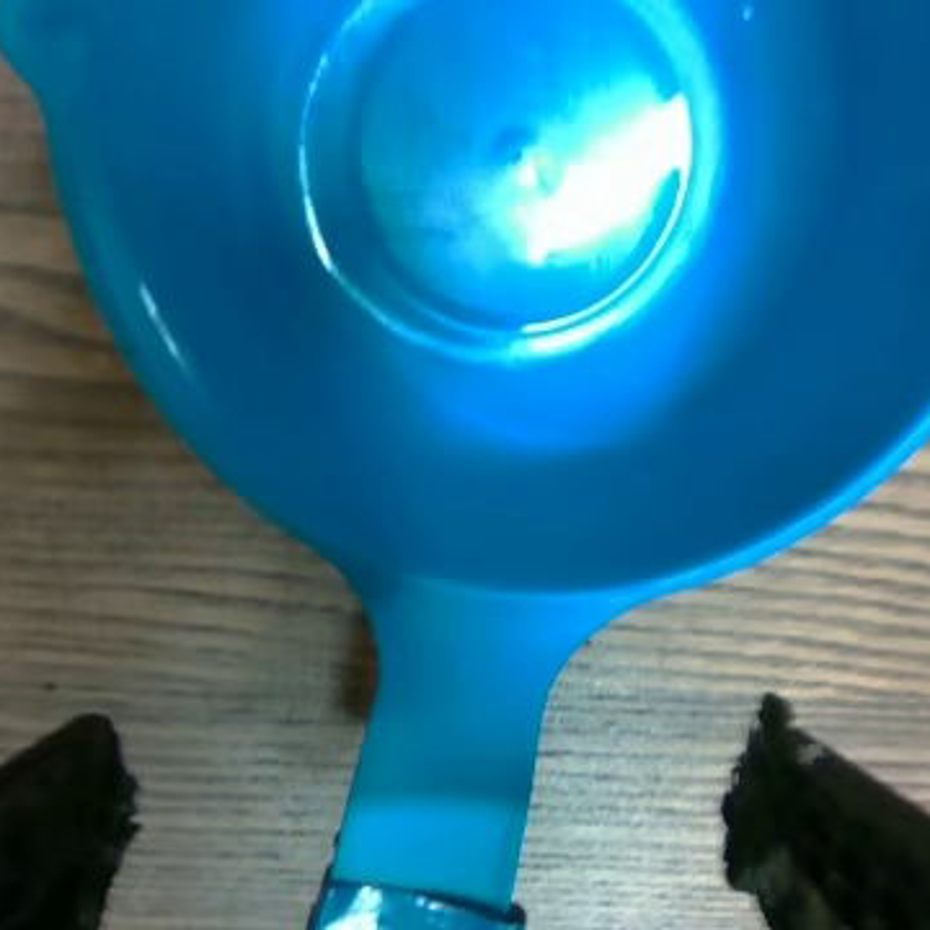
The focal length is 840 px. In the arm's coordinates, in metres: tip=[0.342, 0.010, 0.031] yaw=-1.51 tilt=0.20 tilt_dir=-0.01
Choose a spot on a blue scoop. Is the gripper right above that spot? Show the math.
Blue scoop: at (567, 269)
Going straight down, the gripper lands at: (439, 763)
Error right in the image ≈ 0.017 m
Error up in the image ≈ 0.054 m
Image right, in the arm's axes = (cos(yaw), sin(yaw)) = (cos(-1.51), sin(-1.51)) = (0.061, -0.998)
Image up, in the arm's axes = (-sin(yaw), cos(yaw)) = (0.998, 0.061)
Move = error right × image right + error up × image up = 0.017 × (0.061, -0.998) + 0.054 × (0.998, 0.061) = (0.055, -0.014) m
Target = tip + move = (0.342, 0.010) + (0.055, -0.014) = (0.397, -0.004) m
Distance to move = √(0.055² + (-0.014)²) = 0.057 m
Lined up (within 0.02 m)? 0.057 ≥ 0.02, so no
